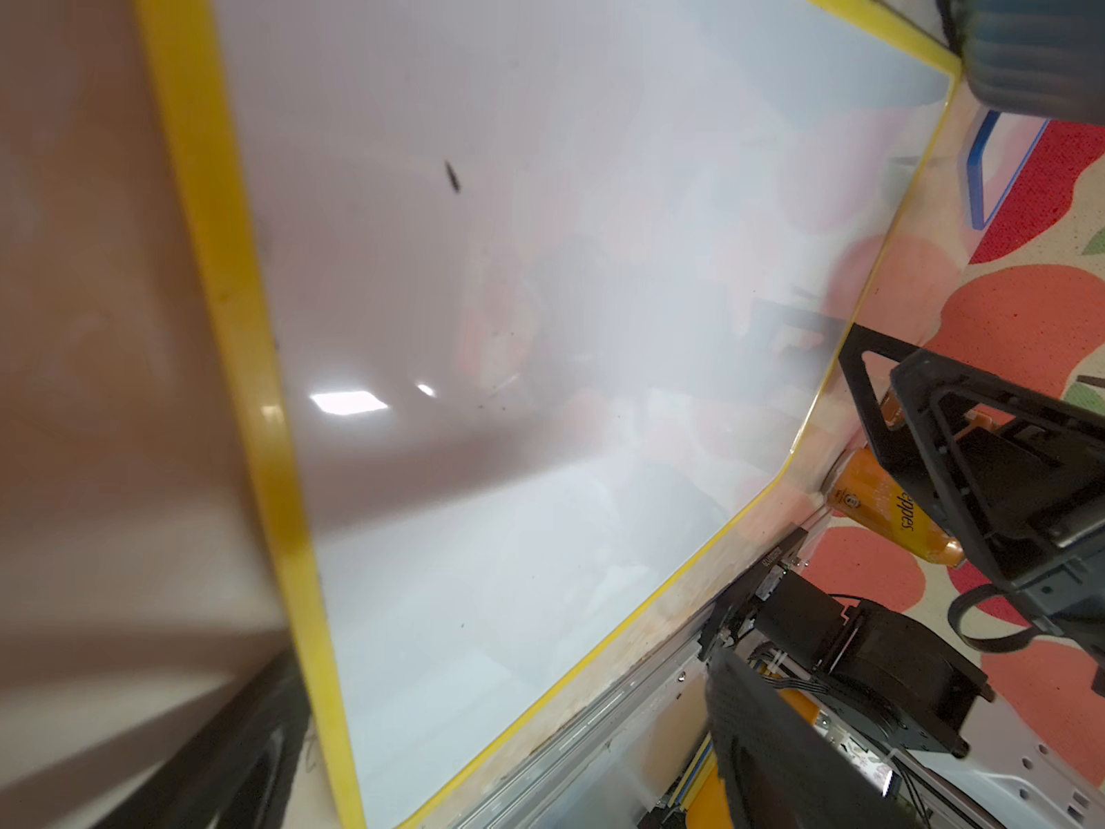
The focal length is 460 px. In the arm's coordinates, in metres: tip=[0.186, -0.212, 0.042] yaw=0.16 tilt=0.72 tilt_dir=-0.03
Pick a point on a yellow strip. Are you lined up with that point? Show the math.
Yellow strip: at (180, 41)
Where the gripper would land if lowered vertically: (439, 578)
Gap right in the image ≈ -0.021 m
Gap up in the image ≈ 0.098 m
Image right, in the arm's axes = (cos(yaw), sin(yaw)) = (cos(0.16), sin(0.16)) = (0.987, 0.159)
Image up, in the arm's axes = (-sin(yaw), cos(yaw)) = (-0.159, 0.987)
Move = gap right × image right + gap up × image up = -0.021 × (0.987, 0.159) + 0.098 × (-0.159, 0.987) = (-0.036, 0.093) m
Target = tip + move = (0.186, -0.212) + (-0.036, 0.093) = (0.150, -0.119) m
Length of the move = √((-0.036)² + 0.093²) = 0.100 m
Lined up (within 0.02 m)? 0.100 ≥ 0.02, so no
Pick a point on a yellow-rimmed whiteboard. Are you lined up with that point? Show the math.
Yellow-rimmed whiteboard: at (571, 205)
Where the gripper would land if lowered vertically: (439, 578)
Gap right in the image ≈ 0.034 m
Gap up in the image ≈ 0.077 m
Image right, in the arm's axes = (cos(yaw), sin(yaw)) = (cos(0.16), sin(0.16)) = (0.987, 0.159)
Image up, in the arm's axes = (-sin(yaw), cos(yaw)) = (-0.159, 0.987)
Move = gap right × image right + gap up × image up = 0.034 × (0.987, 0.159) + 0.077 × (-0.159, 0.987) = (0.021, 0.081) m
Target = tip + move = (0.186, -0.212) + (0.021, 0.081) = (0.207, -0.131) m
Length of the move = √(0.021² + 0.081²) = 0.084 m
Lined up (within 0.02 m)? 0.084 ≥ 0.02, so no
